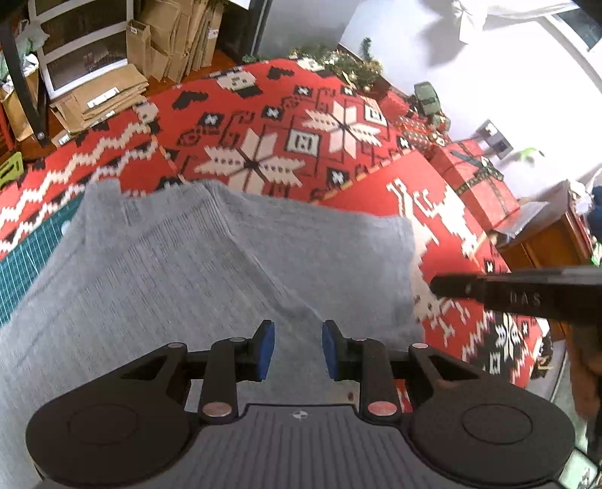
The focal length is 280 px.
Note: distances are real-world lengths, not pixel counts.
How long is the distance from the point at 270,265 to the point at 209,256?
45mm

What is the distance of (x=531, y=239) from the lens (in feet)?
2.33

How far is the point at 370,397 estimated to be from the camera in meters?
0.06

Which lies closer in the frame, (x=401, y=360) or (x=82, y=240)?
(x=401, y=360)

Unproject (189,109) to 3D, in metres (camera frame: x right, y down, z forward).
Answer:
(-0.118, -0.161, 0.248)

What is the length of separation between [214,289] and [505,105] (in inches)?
51.01

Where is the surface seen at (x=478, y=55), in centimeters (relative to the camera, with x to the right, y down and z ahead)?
(74.5, -86.6, 74.8)

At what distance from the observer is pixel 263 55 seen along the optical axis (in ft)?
3.29

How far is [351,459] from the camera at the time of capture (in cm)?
4.3

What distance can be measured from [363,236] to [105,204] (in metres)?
0.22

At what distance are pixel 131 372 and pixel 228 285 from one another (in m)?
0.12

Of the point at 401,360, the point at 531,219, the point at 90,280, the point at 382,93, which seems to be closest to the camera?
the point at 401,360

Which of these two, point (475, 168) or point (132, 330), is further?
point (475, 168)

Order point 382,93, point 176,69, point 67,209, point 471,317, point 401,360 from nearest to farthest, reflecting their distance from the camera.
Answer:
point 401,360 → point 67,209 → point 471,317 → point 176,69 → point 382,93

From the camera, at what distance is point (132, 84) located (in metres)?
0.79

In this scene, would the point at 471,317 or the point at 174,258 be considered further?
the point at 471,317

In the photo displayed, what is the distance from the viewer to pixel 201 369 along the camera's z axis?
0.09m

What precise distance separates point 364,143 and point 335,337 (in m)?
0.26

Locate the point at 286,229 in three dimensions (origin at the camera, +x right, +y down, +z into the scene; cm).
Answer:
(-1.2, -2.6, 22.2)

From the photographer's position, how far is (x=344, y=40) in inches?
46.48

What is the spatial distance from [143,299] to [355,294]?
15.9cm

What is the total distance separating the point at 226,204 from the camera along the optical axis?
0.21m

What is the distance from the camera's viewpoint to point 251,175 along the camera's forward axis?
23.8 cm
